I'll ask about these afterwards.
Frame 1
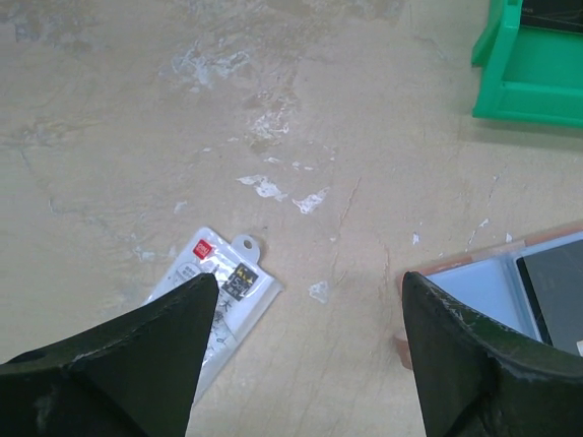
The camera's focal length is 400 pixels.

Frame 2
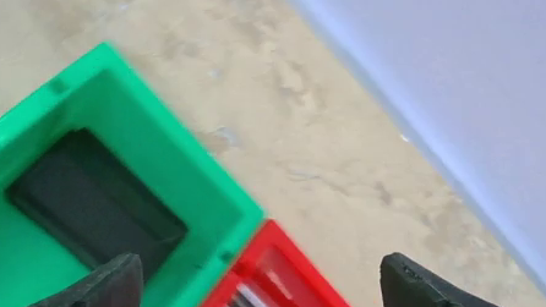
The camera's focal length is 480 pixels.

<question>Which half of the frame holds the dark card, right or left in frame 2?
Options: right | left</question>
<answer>left</answer>
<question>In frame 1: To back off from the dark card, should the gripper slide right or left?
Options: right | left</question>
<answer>left</answer>
